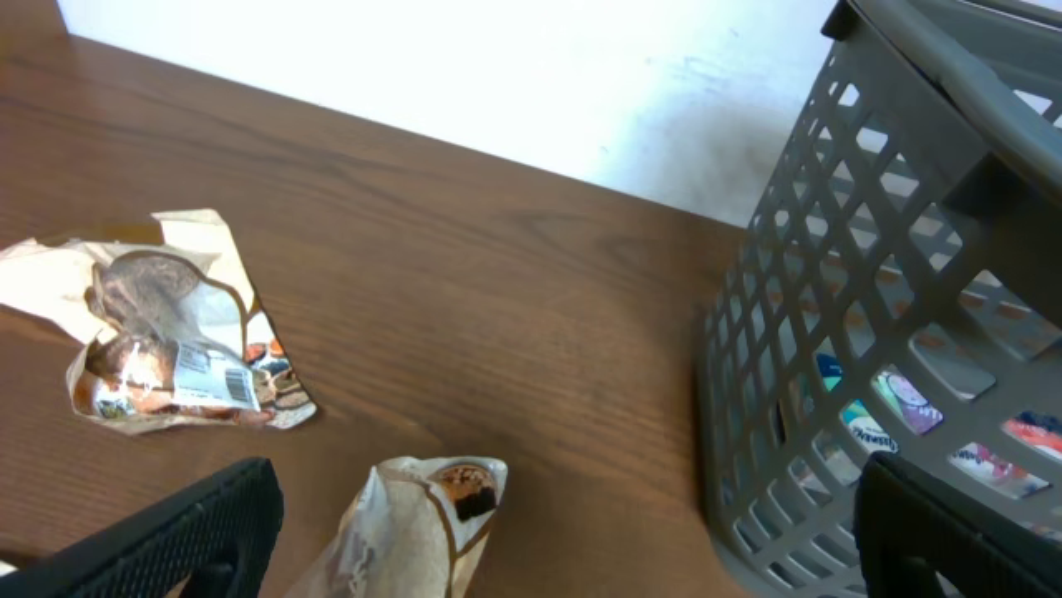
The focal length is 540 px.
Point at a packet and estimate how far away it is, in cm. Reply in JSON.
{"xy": [141, 288], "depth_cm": 32.1}
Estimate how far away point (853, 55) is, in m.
0.257
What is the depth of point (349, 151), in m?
0.542
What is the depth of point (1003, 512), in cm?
17.9
